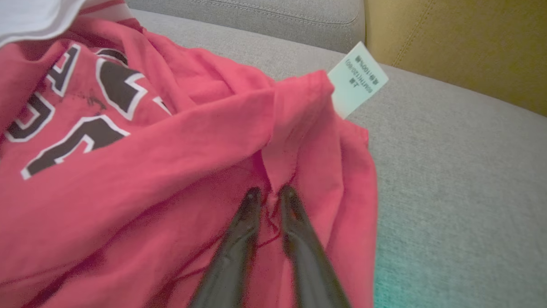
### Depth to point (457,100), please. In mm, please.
218 millimeters

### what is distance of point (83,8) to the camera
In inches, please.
5.3 inches

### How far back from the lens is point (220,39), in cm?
22.6 centimeters

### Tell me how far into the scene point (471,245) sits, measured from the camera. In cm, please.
11.5 centimeters

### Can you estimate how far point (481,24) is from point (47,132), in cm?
43.4 centimeters

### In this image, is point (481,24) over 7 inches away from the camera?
Yes

